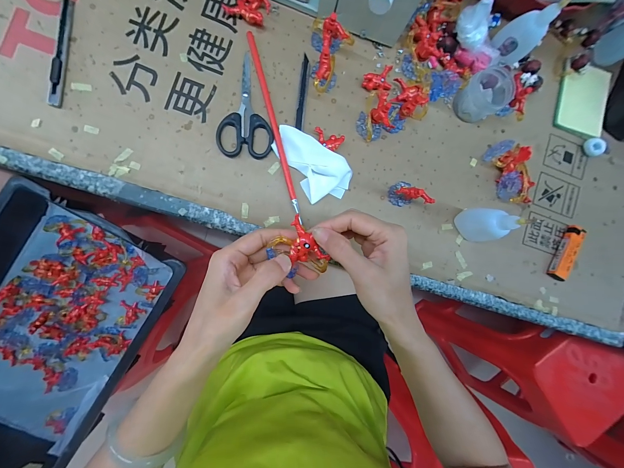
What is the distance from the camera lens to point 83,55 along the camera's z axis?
11.81 inches

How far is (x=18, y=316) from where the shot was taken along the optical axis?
0.487 metres

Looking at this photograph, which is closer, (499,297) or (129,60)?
(129,60)

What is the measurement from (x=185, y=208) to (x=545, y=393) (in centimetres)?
93.8

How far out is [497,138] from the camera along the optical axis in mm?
374

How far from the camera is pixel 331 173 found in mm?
316

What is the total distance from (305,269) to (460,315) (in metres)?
0.907

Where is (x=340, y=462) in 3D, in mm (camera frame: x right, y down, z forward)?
(24, 193, 222)

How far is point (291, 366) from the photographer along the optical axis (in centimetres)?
36.4

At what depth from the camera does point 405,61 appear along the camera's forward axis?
35.6cm

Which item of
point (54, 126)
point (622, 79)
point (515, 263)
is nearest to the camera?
point (54, 126)

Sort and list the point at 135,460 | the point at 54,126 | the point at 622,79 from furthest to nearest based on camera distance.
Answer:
the point at 622,79, the point at 54,126, the point at 135,460

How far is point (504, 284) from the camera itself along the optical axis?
364mm

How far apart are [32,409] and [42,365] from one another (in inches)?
3.37

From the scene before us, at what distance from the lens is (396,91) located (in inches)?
13.84

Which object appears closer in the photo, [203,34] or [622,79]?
[203,34]

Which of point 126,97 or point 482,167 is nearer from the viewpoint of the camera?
point 126,97

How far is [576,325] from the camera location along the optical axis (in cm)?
39.0

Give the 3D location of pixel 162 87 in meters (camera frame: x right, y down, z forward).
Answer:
(-0.178, -0.174, 0.312)

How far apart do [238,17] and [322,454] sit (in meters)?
0.485

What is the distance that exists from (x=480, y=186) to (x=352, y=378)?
1.089 feet

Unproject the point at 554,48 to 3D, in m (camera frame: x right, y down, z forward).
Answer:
(0.366, -0.280, 0.396)

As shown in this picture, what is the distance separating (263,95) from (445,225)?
0.956ft
